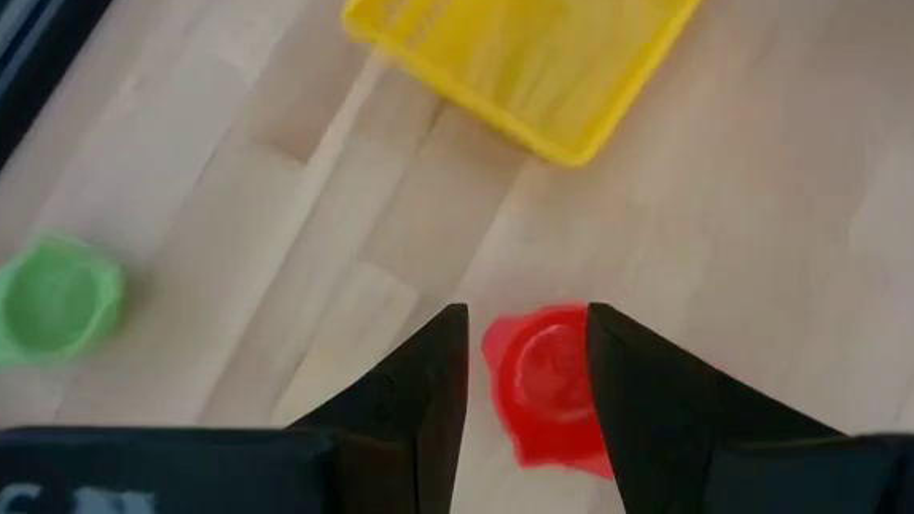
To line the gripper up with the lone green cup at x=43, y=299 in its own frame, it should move 0.215 meters to the left and 0.056 meters down.
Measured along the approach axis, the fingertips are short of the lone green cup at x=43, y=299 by 0.118 meters.
